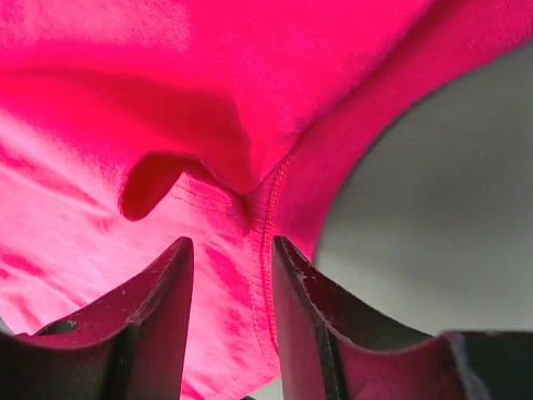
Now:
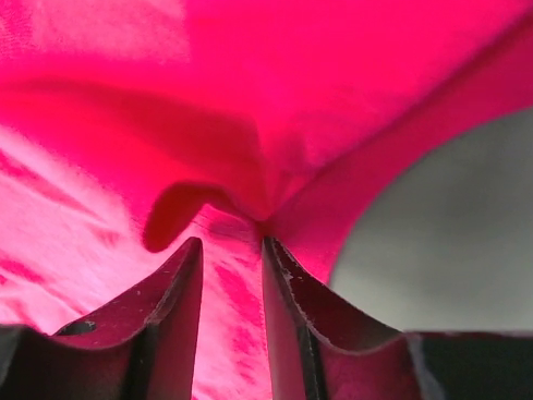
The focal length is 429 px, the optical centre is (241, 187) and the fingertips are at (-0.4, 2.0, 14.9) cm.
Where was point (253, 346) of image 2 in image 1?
[244, 327]
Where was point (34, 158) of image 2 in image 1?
[22, 137]
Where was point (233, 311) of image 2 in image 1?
[224, 292]
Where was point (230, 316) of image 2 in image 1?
[221, 298]
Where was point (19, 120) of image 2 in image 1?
[11, 102]
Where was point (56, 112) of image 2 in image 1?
[43, 94]
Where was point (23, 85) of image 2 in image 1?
[15, 72]
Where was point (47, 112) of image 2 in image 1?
[35, 94]
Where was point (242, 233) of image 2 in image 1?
[225, 207]
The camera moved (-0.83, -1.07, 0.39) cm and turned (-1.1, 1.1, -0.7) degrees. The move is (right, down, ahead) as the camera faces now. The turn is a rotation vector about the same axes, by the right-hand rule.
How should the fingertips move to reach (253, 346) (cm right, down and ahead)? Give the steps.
Same point in image 1: (244, 327)
Lens distortion: small
Corrected for the turn = (244, 327) rotated by (1.1, -1.1, 0.7) degrees = (234, 318)
Parallax in y = 318 - 346 = -28 px
Pixels from centre = 318 - 187 = 131 px
Depth = (focal length * move down - pixels from centre * move ahead) / parallax = (429 * (-1.07) - 131 * 0.39) / (-28) = (-459.03 - 51.09) / (-28) = -510.12 / (-28) = 18.2 cm
Right of the camera = (x - centre x) * depth / focal length = (253 - 241) * 18.2 / 429 = 0.5 cm
Down from the camera = (y - centre y) * depth / focal length = (346 - 187) * 18.2 / 429 = 6.7 cm
Offset = (right, down, depth) - fingertips = (0.5, 6.7, 18.2) - (-0.4, 2.0, 14.9) = (0.9, 4.7, 3.3) cm
If I closed now, would that point be between the fingertips? no
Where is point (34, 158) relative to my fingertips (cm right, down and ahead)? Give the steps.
Same point in image 1: (22, 137)
Lens distortion: small
Corrected for the turn = (22, 137) rotated by (1.1, -1.1, 0.7) degrees = (12, 125)
Parallax in y = 125 - 158 = -33 px
Pixels from centre = 125 - 187 = -62 px
Depth = (focal length * move down - pixels from centre * move ahead) / parallax = (429 * (-1.07) - (-62) * 0.39) / (-33) = (-459.03 - (-24.18)) / (-33) = -434.85 / (-33) = 13.2 cm
Right of the camera = (x - centre x) * depth / focal length = (34 - 241) * 13.2 / 429 = -6.4 cm
Down from the camera = (y - centre y) * depth / focal length = (158 - 187) * 13.2 / 429 = -0.9 cm
Offset = (right, down, depth) - fingertips = (-6.4, -0.9, 13.2) - (-0.4, 2.0, 14.9) = (-6.0, -2.9, -1.7) cm
If I closed now, would that point be between the fingertips? no
